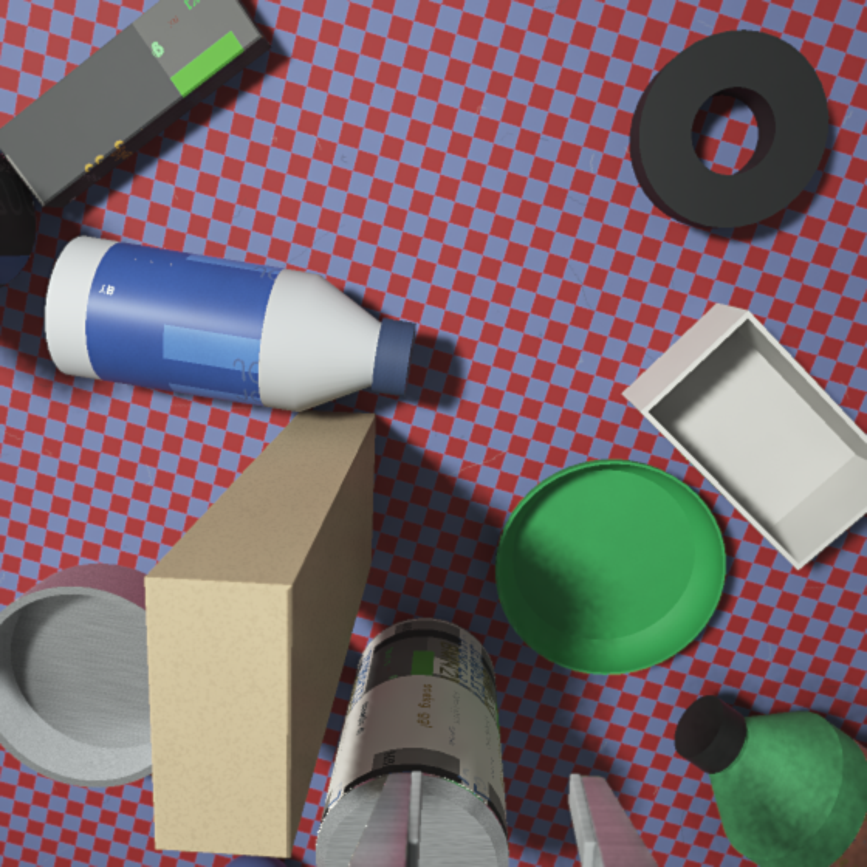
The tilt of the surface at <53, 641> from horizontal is 0 degrees.
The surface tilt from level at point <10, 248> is 90 degrees.
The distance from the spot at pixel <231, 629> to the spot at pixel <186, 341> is 14.8 cm.
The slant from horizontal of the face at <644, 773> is 0 degrees.
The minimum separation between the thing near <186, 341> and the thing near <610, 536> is 6.9 cm.
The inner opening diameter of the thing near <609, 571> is 9.8 cm.
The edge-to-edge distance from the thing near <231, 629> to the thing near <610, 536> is 5.6 cm.
